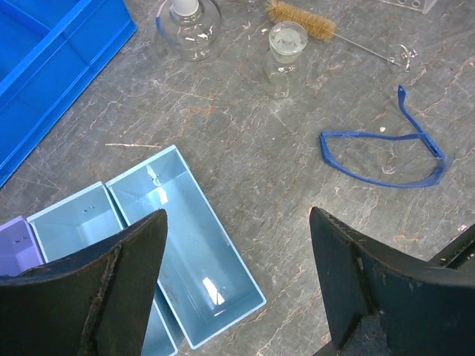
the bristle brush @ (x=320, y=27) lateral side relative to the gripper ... Right
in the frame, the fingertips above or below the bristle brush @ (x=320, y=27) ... Below
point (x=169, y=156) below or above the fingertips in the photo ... Above
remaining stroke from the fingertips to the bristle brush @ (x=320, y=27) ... 30.7 centimeters
